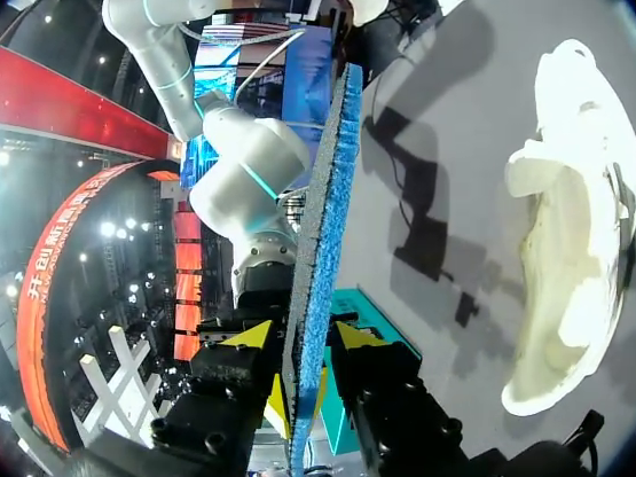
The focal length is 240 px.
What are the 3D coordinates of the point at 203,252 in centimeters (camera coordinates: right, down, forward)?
(-302.8, 38.5, 592.1)

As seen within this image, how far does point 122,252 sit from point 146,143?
258.9 cm

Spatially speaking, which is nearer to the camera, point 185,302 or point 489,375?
point 489,375

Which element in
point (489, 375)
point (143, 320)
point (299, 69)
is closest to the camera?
point (489, 375)

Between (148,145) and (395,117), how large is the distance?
19.312 feet

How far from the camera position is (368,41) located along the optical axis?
7.008 ft

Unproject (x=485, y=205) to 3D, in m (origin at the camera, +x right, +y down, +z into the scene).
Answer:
(0.217, -0.042, 0.259)

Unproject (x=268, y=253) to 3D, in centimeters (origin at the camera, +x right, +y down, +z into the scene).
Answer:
(-5.7, 1.8, 27.9)

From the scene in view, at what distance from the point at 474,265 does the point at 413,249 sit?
0.542ft

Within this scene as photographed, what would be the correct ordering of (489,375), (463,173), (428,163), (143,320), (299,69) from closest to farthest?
(489,375)
(463,173)
(428,163)
(299,69)
(143,320)

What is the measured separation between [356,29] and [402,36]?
1.307m

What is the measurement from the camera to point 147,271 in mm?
5289

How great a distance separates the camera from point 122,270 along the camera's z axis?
4338mm

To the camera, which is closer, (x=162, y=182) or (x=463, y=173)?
(x=463, y=173)

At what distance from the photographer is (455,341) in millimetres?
299

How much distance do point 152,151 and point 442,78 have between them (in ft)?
20.226

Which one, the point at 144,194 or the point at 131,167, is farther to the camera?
the point at 144,194

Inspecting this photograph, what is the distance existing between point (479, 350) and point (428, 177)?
293 millimetres

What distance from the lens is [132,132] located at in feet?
11.886

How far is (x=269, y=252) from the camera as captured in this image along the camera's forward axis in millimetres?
282

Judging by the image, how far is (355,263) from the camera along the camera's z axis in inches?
29.53

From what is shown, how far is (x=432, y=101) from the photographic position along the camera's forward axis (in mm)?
342

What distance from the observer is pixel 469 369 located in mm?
259
